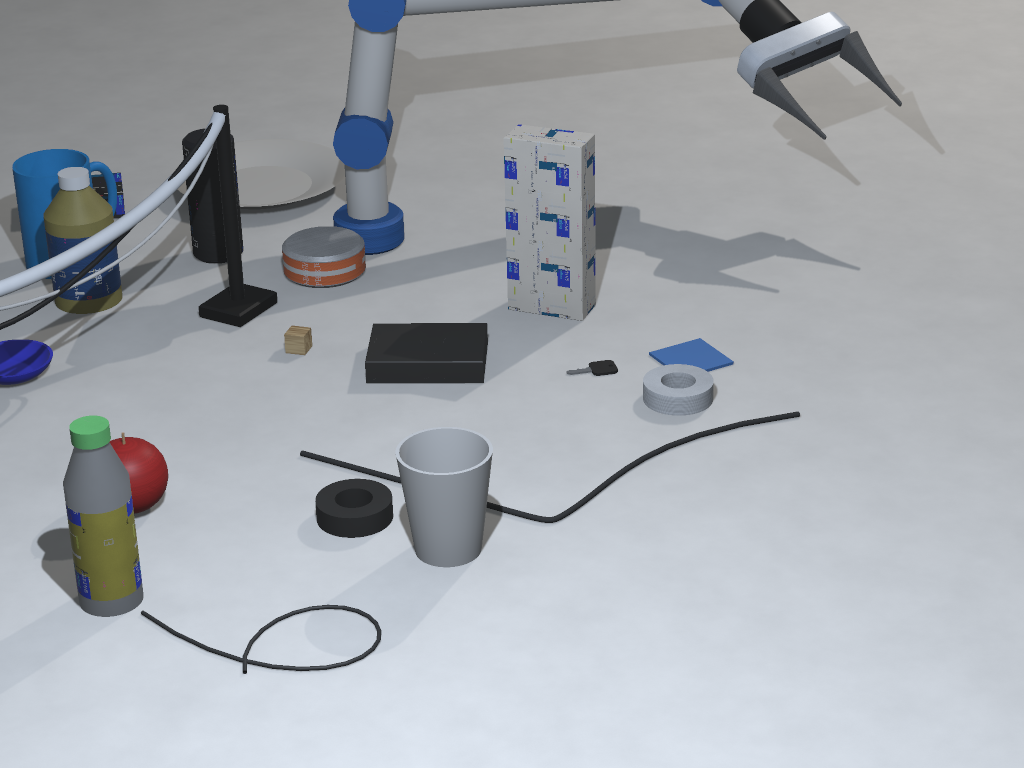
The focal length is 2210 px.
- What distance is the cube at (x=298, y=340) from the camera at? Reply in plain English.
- Looks like 212 cm.
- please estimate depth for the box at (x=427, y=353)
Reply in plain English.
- Looks like 207 cm.
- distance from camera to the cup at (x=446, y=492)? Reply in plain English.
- The cup at (x=446, y=492) sits about 174 cm away.
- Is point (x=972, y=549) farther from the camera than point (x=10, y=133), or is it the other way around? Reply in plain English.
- Point (x=10, y=133) is the more distant one.
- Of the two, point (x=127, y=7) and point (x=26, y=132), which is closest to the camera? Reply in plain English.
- Point (x=26, y=132) is nearer.
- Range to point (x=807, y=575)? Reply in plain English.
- It's 176 cm away.
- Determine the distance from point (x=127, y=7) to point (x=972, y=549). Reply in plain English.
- About 171 cm apart.
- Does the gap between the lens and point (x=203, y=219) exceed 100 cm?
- yes
